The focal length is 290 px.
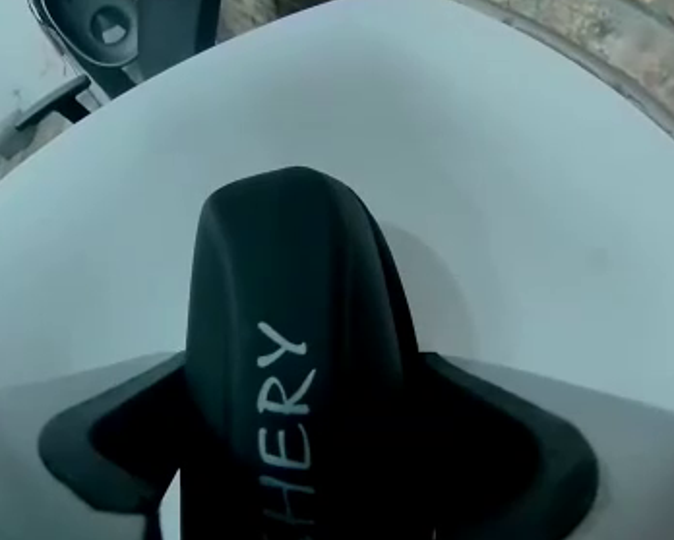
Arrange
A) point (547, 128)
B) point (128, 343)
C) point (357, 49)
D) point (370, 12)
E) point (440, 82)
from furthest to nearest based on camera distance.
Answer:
point (370, 12) > point (357, 49) > point (440, 82) > point (547, 128) > point (128, 343)

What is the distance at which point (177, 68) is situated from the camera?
0.210m

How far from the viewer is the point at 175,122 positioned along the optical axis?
7.19 inches

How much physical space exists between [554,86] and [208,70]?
0.961 feet

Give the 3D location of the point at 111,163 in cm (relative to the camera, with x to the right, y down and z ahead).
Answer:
(-17.0, -7.5, 17.3)

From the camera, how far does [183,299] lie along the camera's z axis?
0.453ft

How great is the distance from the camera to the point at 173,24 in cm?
30.6

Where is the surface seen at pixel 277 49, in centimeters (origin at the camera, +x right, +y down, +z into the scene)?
(-4.9, -19.4, 20.9)

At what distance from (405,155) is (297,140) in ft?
0.223

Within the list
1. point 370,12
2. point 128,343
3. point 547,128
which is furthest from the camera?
point 370,12

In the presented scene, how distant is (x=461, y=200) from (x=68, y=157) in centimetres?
30.5

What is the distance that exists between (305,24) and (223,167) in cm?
19.1

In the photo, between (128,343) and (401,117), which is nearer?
(128,343)

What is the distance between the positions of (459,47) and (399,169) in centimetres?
15.2

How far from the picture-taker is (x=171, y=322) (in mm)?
135

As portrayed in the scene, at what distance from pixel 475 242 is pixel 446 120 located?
0.281ft

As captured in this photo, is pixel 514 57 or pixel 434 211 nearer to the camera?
pixel 434 211

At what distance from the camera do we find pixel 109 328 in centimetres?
13.3

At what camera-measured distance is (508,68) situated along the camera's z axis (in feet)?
0.604

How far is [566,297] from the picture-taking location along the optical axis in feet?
0.422

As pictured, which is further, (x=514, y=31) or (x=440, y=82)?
(x=514, y=31)

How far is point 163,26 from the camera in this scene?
336 millimetres

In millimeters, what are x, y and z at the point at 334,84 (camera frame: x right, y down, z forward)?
(0, -135, 187)
